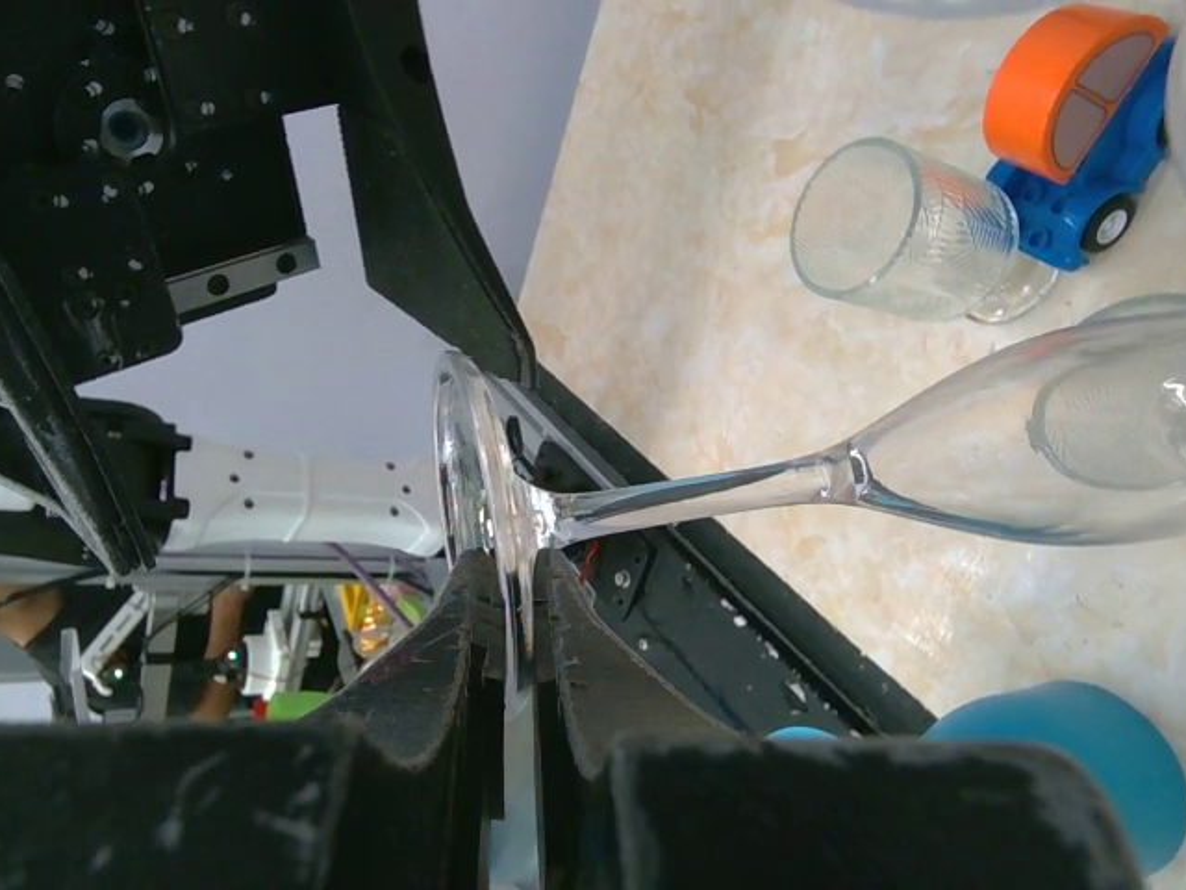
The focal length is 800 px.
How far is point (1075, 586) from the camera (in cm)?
35.6
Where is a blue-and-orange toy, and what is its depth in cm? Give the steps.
Position in the image: (1073, 110)
Edges: (985, 131), (1164, 143)
Apparent size = √((1164 − 985)² + (143 − 131)²) = 179 px
Physical size ≈ 7.0 cm
Distance from the camera = focal length × physical size ÷ apparent size = 800 × 7.0 ÷ 179 = 31.3 cm
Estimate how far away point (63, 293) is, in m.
0.184
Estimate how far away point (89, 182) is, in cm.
18.0
